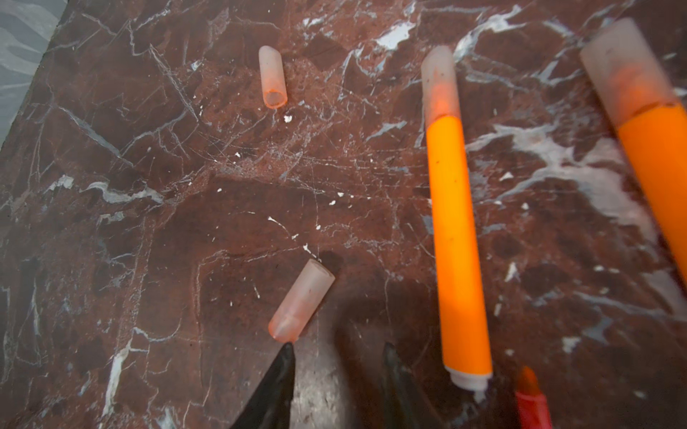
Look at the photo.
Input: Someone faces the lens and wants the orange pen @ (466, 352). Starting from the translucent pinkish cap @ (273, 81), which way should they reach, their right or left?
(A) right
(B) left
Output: (B)
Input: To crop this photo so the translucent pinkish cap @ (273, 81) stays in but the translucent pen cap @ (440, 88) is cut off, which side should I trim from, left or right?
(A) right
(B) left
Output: (A)
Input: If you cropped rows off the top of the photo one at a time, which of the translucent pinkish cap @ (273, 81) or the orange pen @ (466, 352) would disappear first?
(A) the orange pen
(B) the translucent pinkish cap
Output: (B)
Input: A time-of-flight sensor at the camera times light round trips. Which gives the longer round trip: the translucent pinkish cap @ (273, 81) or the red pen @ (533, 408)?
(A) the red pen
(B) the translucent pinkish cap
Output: (B)
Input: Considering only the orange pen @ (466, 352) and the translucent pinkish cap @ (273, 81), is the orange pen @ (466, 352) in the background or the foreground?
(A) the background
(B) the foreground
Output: (B)
